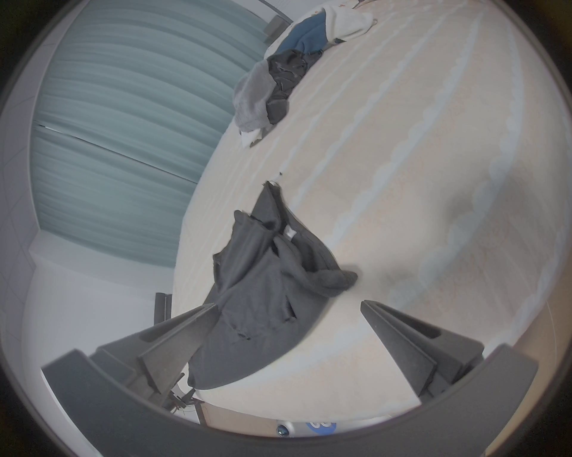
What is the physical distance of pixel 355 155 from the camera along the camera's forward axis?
0.145 meters

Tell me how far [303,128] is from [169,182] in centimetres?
173.8

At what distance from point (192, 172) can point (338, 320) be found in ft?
5.832

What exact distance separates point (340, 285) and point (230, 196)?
0.360m

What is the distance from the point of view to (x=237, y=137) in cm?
57.4

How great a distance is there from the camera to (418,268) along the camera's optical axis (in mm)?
82

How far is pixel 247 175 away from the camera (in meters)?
0.342

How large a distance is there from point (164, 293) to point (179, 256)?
1624 millimetres

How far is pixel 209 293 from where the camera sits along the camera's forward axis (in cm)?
32.4

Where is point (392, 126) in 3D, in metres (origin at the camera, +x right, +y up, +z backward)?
(0.106, 0.102, -0.117)

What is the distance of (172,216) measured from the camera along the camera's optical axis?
1.639 meters

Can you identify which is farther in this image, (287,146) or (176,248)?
(176,248)

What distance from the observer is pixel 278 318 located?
0.493ft

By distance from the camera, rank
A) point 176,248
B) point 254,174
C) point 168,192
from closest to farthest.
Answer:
1. point 254,174
2. point 168,192
3. point 176,248

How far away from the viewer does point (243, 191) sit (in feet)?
1.090

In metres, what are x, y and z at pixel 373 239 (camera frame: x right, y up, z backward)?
(0.070, -0.009, -0.113)

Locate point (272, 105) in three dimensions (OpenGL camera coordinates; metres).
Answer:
(-0.030, 0.271, -0.282)

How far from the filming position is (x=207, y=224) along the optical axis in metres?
0.501

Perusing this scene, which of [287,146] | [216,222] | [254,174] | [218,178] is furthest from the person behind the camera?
[218,178]

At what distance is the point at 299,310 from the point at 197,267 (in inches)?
18.40

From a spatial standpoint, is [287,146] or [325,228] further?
[287,146]

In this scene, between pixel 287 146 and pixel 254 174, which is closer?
pixel 287 146
